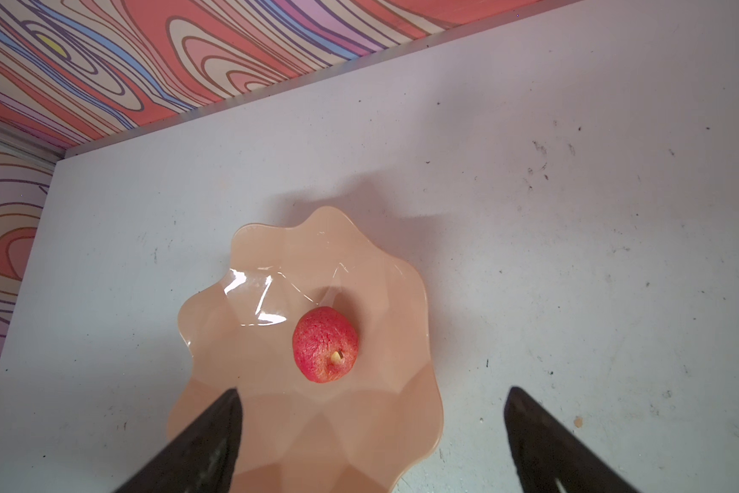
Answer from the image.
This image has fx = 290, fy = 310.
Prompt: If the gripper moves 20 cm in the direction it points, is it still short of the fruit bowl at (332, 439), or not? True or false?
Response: false

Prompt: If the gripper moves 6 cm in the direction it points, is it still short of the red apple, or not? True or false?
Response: true

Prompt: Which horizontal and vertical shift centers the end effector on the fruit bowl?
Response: Roughly 3.3 cm to the left and 17.9 cm down.

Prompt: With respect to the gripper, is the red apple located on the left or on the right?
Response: For the red apple, it's left.

